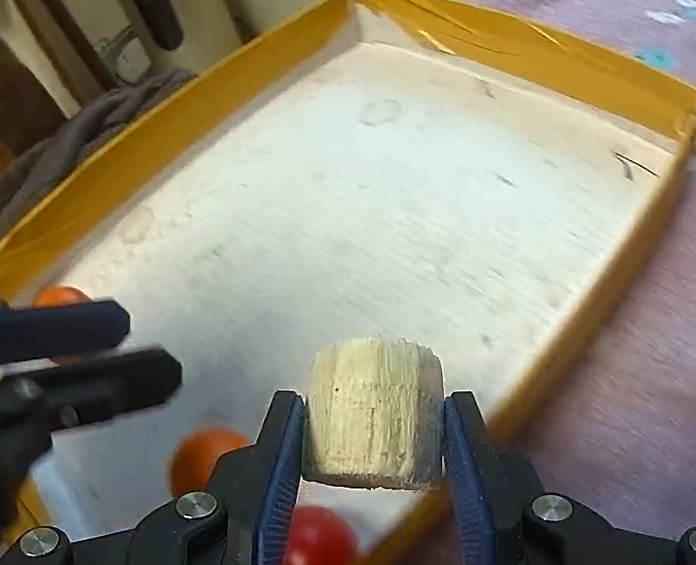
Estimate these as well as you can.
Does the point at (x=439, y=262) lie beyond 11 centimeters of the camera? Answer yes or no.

Yes

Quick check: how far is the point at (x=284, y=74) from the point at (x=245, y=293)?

15 centimeters

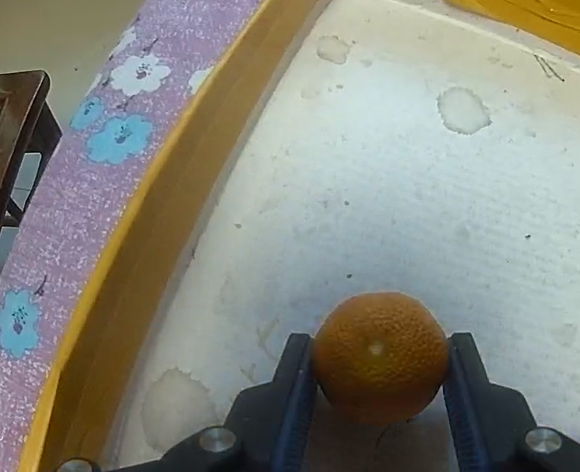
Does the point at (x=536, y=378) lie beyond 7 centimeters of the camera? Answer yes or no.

Yes

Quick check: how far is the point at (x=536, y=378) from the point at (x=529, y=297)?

3 centimeters

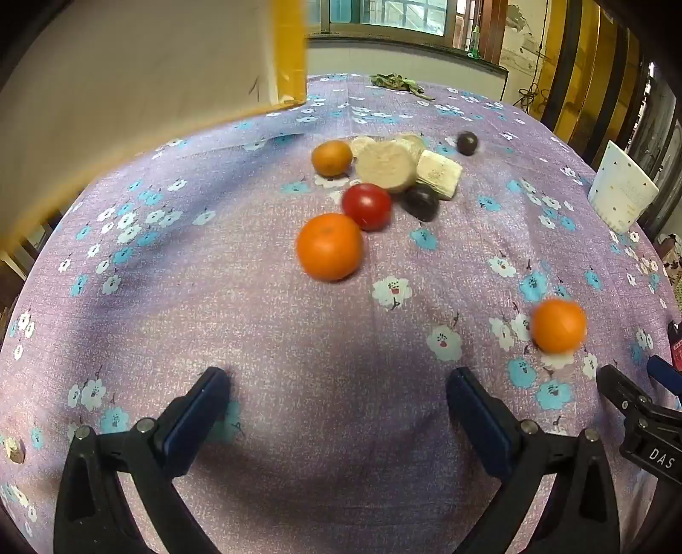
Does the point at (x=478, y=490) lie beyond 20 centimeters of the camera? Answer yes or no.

No

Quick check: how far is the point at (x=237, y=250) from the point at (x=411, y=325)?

11 centimeters

